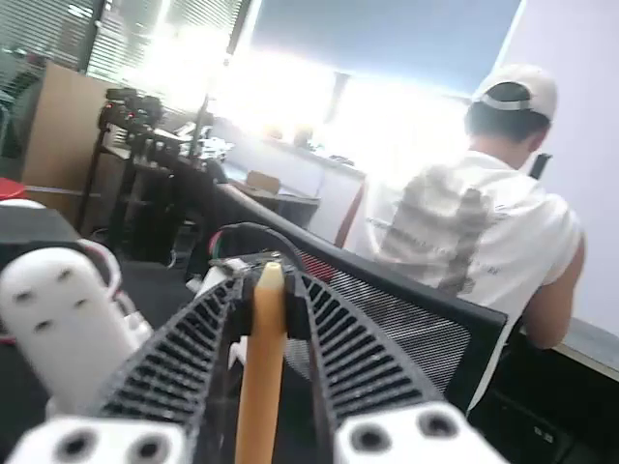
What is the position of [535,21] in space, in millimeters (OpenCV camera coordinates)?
(1197, -1063, 2280)

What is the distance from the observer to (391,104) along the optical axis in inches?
108.18

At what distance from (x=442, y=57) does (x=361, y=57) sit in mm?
536

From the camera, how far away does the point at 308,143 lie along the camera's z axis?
9.982 feet

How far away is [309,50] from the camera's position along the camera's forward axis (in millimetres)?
3092

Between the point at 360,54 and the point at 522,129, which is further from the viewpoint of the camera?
the point at 360,54

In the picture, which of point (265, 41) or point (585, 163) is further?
point (265, 41)

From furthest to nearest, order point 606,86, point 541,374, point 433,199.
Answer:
point 606,86, point 541,374, point 433,199

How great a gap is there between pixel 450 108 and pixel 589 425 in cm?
172.3

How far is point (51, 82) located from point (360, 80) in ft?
5.808

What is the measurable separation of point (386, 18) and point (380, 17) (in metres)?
0.044

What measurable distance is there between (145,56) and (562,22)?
8.463 ft

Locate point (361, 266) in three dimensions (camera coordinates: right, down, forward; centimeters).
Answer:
(8.8, 6.2, 68.0)

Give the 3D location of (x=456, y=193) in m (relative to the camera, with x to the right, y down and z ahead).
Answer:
(0.282, -0.060, 0.814)

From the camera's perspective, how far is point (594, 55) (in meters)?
2.119

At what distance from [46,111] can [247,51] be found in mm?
1691

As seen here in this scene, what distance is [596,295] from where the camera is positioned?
6.523 ft

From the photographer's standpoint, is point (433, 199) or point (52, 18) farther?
point (52, 18)

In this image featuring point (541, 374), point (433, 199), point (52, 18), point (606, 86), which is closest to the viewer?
point (433, 199)

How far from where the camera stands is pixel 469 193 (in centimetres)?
80.0

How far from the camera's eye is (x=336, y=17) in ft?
9.888

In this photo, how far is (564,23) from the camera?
7.240 feet

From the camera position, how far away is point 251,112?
330.6 cm
